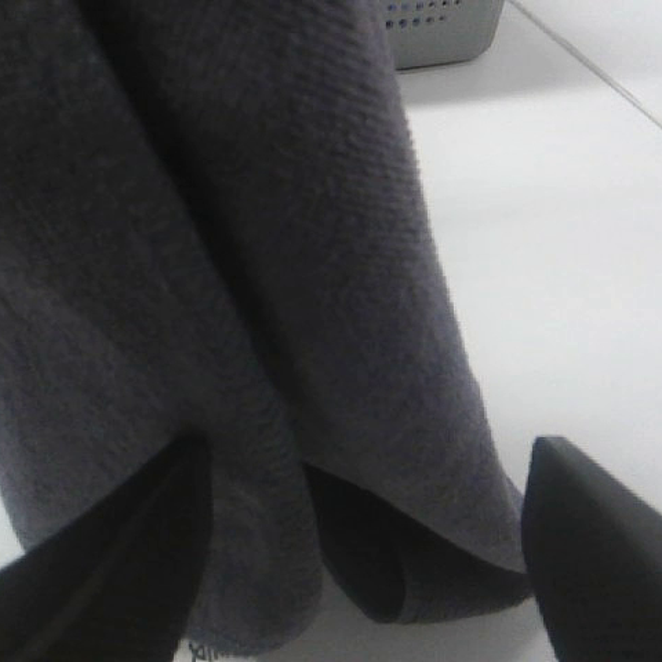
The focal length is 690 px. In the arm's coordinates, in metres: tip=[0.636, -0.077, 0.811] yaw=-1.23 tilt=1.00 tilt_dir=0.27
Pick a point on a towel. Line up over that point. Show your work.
Towel: at (203, 276)
Where the gripper would land: (369, 486)
Gap right in the picture ~ -0.029 m
Gap up in the picture ~ 0.017 m
Picture right, in the arm's axes = (cos(yaw), sin(yaw)) = (cos(-1.23), sin(-1.23)) = (0.334, -0.942)
Picture up, in the arm's axes = (-sin(yaw), cos(yaw)) = (0.942, 0.334)
Move = gap right * picture right + gap up * picture up = -0.029 * (0.334, -0.942) + 0.017 * (0.942, 0.334) = (0.006, 0.033) m
Goal = tip + move = (0.636, -0.077) + (0.006, 0.033) = (0.642, -0.044) m
Distance to move = sqrt(0.006**2 + 0.033**2) = 0.034 m
Lined up before the move (within 0.02 m)? 0.034 >= 0.02, so no
